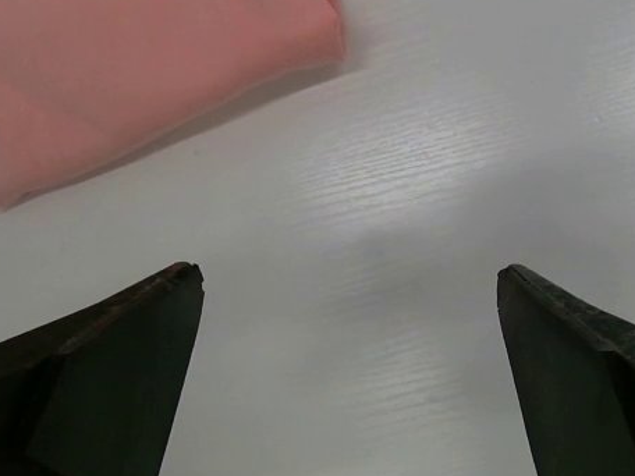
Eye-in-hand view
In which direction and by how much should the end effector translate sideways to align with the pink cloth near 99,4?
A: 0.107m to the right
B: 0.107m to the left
B
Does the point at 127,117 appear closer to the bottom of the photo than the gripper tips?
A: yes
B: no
B
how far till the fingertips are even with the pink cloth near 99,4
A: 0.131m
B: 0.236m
A
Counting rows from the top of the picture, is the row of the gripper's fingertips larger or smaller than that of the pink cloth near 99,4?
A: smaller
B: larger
B
